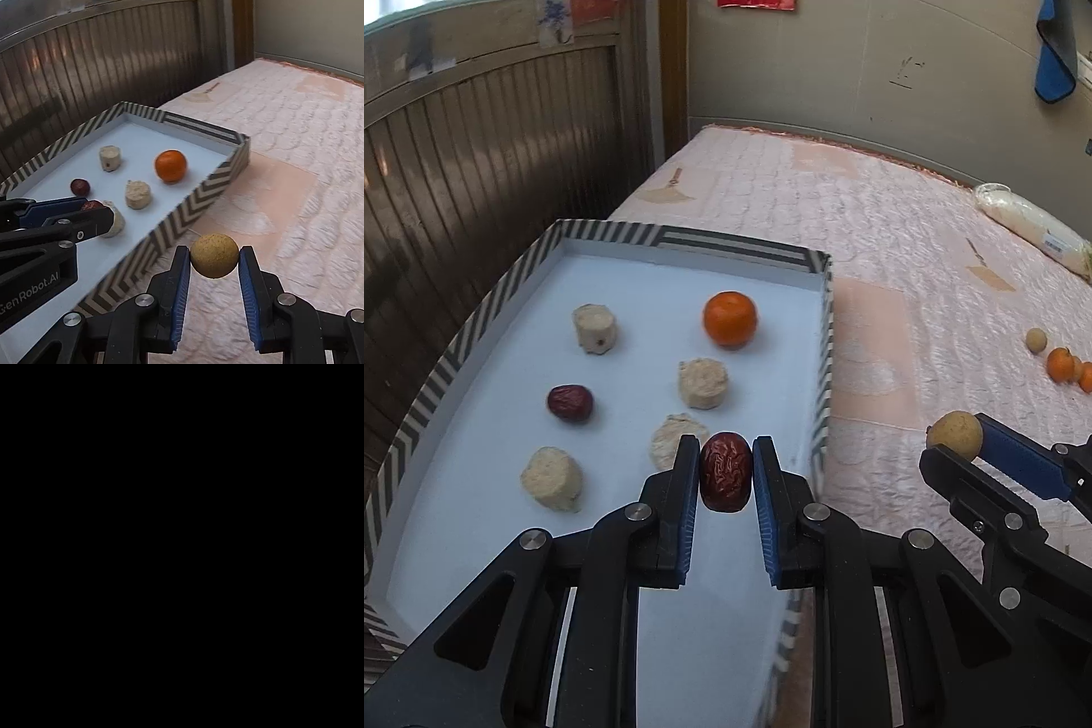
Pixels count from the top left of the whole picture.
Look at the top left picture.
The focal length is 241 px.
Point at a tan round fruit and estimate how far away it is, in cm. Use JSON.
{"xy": [214, 254], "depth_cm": 11.2}
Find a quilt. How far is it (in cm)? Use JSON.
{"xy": [344, 188], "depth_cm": 23.5}
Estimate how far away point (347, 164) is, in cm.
26.2
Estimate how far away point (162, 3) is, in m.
0.435
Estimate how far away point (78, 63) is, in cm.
35.9
